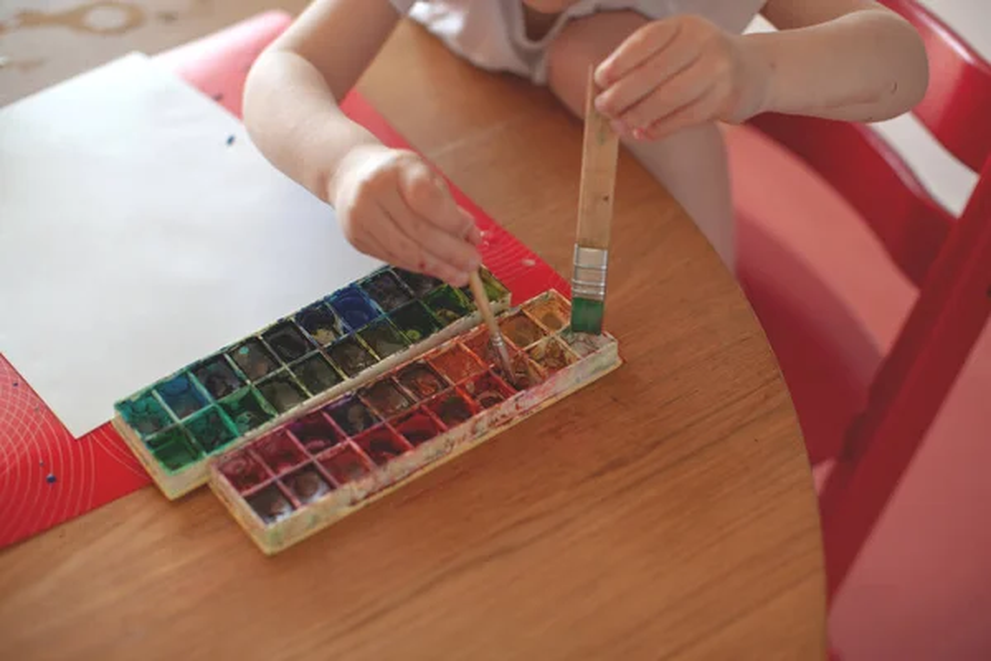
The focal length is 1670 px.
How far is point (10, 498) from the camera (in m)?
0.77
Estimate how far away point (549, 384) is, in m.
0.79
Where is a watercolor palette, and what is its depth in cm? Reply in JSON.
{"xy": [405, 423], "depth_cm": 77.8}
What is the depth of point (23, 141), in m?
0.95
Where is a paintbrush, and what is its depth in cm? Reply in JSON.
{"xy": [595, 217], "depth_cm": 79.4}
